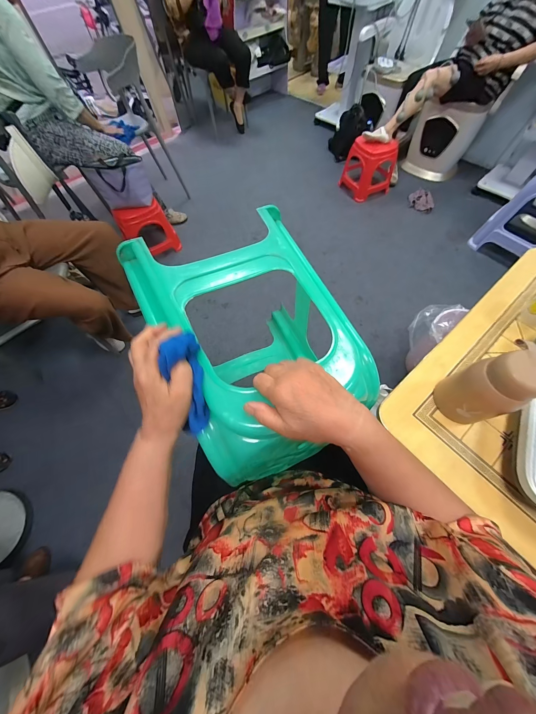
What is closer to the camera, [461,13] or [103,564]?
[103,564]

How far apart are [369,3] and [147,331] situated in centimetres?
245.5

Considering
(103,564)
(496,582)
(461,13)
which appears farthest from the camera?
(461,13)

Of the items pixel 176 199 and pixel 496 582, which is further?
pixel 176 199

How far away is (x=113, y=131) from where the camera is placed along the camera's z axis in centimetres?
133.9

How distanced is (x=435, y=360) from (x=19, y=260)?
4.116 feet

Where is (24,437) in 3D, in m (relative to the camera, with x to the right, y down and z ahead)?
(-1.118, 0.371, 1.123)

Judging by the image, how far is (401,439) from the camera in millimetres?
386

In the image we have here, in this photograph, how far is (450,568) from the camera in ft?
0.65

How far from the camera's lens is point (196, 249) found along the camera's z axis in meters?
1.56

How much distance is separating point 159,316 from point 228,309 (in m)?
0.99

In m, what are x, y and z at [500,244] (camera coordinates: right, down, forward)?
(1.295, -0.629, 1.362)

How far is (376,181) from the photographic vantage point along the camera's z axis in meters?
1.69

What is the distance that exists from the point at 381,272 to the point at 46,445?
6.394 ft

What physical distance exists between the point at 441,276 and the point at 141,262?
154.9 centimetres

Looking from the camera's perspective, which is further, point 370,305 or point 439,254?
point 439,254

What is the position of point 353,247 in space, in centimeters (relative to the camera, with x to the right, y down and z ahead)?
(52.7, -68.0, 151.0)

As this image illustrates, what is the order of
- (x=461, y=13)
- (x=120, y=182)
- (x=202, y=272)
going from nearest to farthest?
(x=202, y=272) → (x=120, y=182) → (x=461, y=13)

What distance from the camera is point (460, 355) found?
44.7cm

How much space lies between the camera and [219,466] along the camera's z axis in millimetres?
338

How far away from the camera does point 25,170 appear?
1.05 m

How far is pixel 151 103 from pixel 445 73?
200.2 cm

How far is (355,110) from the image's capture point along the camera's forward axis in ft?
5.53
